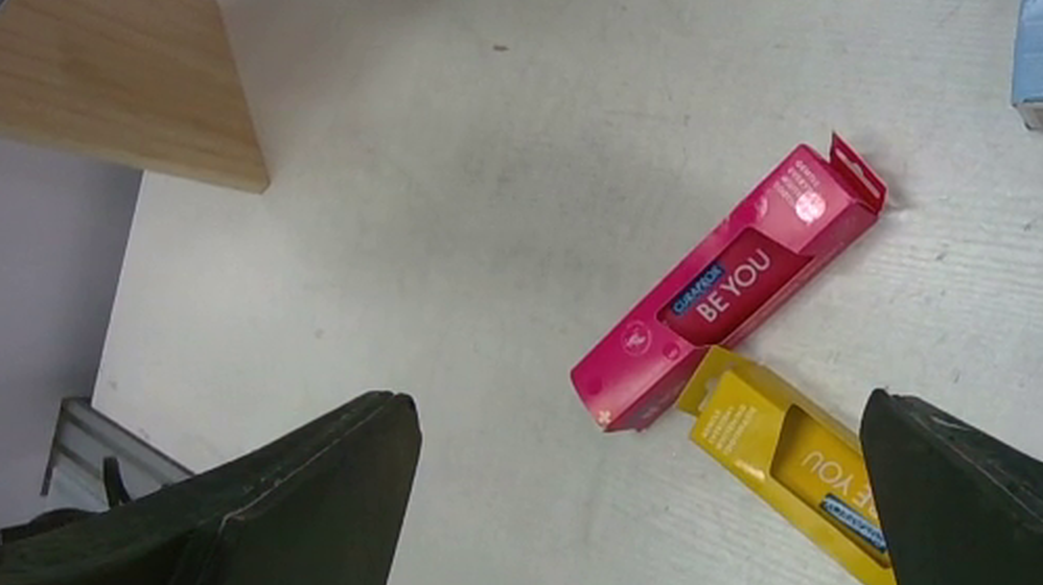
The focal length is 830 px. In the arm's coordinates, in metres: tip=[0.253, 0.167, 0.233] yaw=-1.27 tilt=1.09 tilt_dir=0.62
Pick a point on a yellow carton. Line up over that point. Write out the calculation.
Yellow carton: at (759, 425)
Spot straight below the gripper: (923, 399)
Offset right in the image ≈ -0.062 m
Offset up in the image ≈ -0.010 m
Image right, in the arm's axes = (cos(yaw), sin(yaw)) = (cos(-1.27), sin(-1.27)) = (0.296, -0.955)
Image up, in the arm's axes = (-sin(yaw), cos(yaw)) = (0.955, 0.296)
Move = offset right * image right + offset up * image up = -0.062 * (0.296, -0.955) + (-0.010) * (0.955, 0.296) = (-0.028, 0.056) m
Target = tip + move = (0.253, 0.167) + (-0.028, 0.056) = (0.225, 0.223) m
Length of the move = sqrt((-0.028)^2 + 0.056^2) = 0.063 m
Lined up before the move (within 0.02 m)? 0.063 >= 0.02, so no
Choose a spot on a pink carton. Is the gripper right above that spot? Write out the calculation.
Pink carton: at (816, 205)
Spot straight below the gripper: (923, 399)
Offset right in the image ≈ -0.033 m
Offset up in the image ≈ 0.082 m
Image right, in the arm's axes = (cos(yaw), sin(yaw)) = (cos(-1.27), sin(-1.27)) = (0.296, -0.955)
Image up, in the arm's axes = (-sin(yaw), cos(yaw)) = (0.955, 0.296)
Move = offset right * image right + offset up * image up = -0.033 * (0.296, -0.955) + 0.082 * (0.955, 0.296) = (0.069, 0.056) m
Target = tip + move = (0.253, 0.167) + (0.069, 0.056) = (0.322, 0.223) m
Length of the move = sqrt(0.069^2 + 0.056^2) = 0.089 m
Lined up (within 0.02 m)? 0.089 >= 0.02, so no
